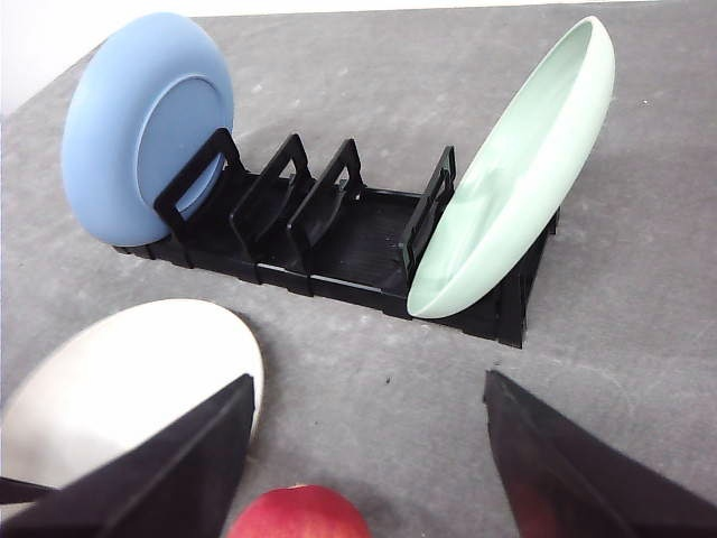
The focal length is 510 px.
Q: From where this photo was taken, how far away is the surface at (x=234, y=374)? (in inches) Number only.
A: 14.9
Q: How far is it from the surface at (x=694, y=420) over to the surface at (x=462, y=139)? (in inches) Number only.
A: 12.4
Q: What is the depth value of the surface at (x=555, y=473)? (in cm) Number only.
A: 8.6
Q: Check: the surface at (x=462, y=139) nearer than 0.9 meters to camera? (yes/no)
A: yes
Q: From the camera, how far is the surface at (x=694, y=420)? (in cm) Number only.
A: 29.0
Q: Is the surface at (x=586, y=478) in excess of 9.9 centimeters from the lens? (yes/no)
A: no
